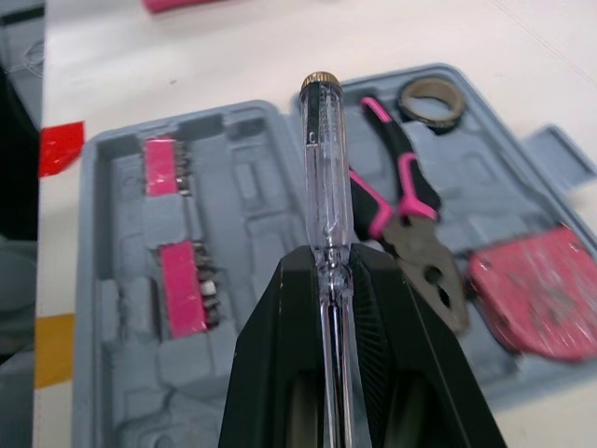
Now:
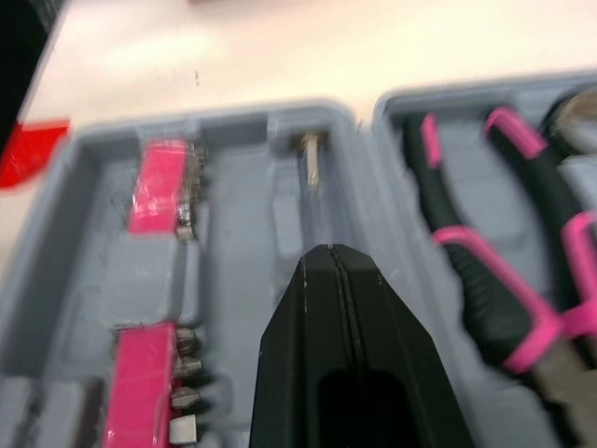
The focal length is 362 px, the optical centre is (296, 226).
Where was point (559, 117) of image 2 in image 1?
[401, 98]
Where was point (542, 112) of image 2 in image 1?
[393, 96]
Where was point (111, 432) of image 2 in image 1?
[170, 294]
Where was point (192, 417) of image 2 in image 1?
[211, 282]
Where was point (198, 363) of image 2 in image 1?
[208, 258]
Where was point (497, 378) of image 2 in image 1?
[364, 240]
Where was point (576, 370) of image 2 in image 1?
[400, 228]
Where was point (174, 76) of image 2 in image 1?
[145, 90]
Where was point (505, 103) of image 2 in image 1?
[370, 93]
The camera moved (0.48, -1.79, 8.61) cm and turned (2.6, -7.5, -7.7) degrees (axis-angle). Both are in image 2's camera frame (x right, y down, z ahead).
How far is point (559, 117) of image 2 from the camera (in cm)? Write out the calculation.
In image 1: (401, 98)
Lens distortion: too large to triangulate
Depth by eye ≈ 14.0 cm
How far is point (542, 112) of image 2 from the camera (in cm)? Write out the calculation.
In image 1: (393, 96)
Lens distortion: too large to triangulate
Depth by eye ≈ 14.4 cm
